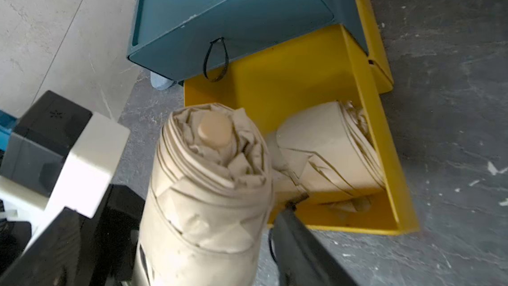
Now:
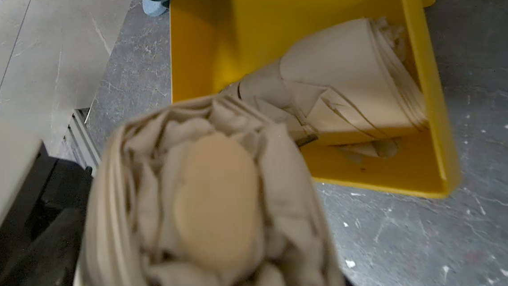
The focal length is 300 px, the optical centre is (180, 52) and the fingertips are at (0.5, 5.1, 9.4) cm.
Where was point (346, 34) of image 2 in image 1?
[323, 113]
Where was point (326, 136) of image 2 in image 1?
[316, 194]
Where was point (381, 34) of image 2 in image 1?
[347, 113]
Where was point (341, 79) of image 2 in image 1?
[322, 147]
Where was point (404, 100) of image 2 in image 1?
[368, 163]
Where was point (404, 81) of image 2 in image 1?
[367, 148]
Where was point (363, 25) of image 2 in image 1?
[334, 107]
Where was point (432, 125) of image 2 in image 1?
[386, 181]
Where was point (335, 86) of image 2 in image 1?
[319, 152]
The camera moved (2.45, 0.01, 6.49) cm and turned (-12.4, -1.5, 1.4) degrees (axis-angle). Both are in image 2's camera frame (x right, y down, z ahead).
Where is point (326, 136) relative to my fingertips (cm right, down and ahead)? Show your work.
Match in image 1: (316, 194)
Lens distortion: small, but non-square pixels can throw off triangulation
Estimated depth ≈ 19.3 cm
Right of the camera ≈ 9.5 cm
Down from the camera ≈ 5.0 cm
Offset = (right, down, depth) - fingertips = (9.5, 5.0, 19.3) - (0.5, 5.1, 9.4) = (9.0, -0.1, 9.9) cm
Between the fingers? no
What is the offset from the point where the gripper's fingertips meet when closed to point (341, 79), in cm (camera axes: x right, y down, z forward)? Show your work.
Match in image 1: (322, 147)
Lens distortion: small, but non-square pixels can throw off triangulation
Estimated depth ≈ 17.4 cm
Right of the camera = (x - centre x) · depth / focal length = (341 - 180) · 17.4 / 300 = 9.3 cm
Down from the camera = (y - centre y) · depth / focal length = (79 - 52) · 17.4 / 300 = 1.6 cm
Offset = (right, down, depth) - fingertips = (9.3, 1.6, 17.4) - (0.5, 5.1, 9.4) = (8.8, -3.5, 8.0) cm
Between the fingers? no
